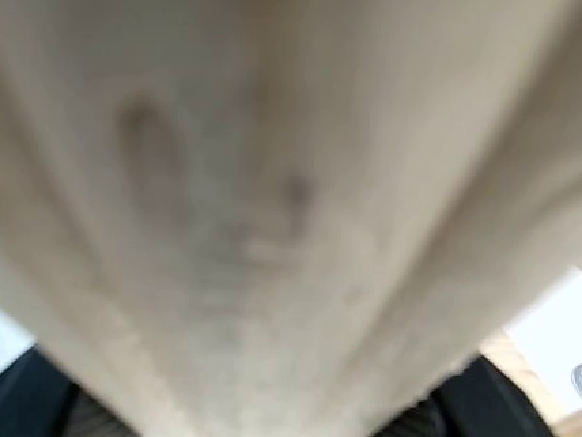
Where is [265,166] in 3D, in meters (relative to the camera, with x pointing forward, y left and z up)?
(0.042, 0.003, 0.005)

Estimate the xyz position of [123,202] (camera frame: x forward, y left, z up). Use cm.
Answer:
(4.3, 1.8, 0.2)

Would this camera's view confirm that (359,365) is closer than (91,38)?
No

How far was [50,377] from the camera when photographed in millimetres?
55

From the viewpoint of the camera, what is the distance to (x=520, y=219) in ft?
0.156

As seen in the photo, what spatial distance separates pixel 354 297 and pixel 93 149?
0.034 metres

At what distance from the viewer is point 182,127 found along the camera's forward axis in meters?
0.039

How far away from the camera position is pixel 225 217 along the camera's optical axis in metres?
0.044

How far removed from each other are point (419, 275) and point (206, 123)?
30 mm

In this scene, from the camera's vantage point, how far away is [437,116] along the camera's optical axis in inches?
1.67

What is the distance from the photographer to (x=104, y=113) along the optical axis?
38 mm

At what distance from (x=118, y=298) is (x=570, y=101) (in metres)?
0.053

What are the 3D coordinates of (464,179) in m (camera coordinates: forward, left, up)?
(0.046, -0.018, 0.004)

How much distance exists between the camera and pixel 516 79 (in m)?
0.043

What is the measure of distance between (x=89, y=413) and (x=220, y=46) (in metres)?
0.053

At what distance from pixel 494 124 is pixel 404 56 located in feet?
0.038

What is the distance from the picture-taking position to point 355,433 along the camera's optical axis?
0.069m

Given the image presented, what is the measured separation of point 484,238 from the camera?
4.9cm

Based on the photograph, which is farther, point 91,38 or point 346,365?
point 346,365

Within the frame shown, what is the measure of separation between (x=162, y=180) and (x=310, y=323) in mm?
26
